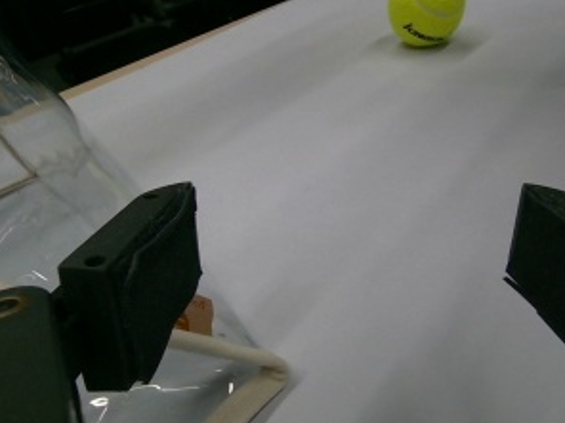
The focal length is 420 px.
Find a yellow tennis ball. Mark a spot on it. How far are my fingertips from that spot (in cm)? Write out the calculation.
Where the fingertips would meet: at (363, 213), depth ≈ 11.2 cm
Yellow tennis ball: at (428, 10), depth ≈ 34.0 cm
Forward = object depth - fingertip depth = 34.0 - 11.2 = 22.8 cm
Right of the fingertips ≈ 7.4 cm
Down from the fingertips ≈ -16.4 cm
Straight-line distance = √(forward² + right² + down²) = √(22.8² + 7.4² + (-16.4)²) = 29.0 cm
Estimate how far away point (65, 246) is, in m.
0.218
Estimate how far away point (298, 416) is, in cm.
13.7
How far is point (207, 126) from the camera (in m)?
0.311
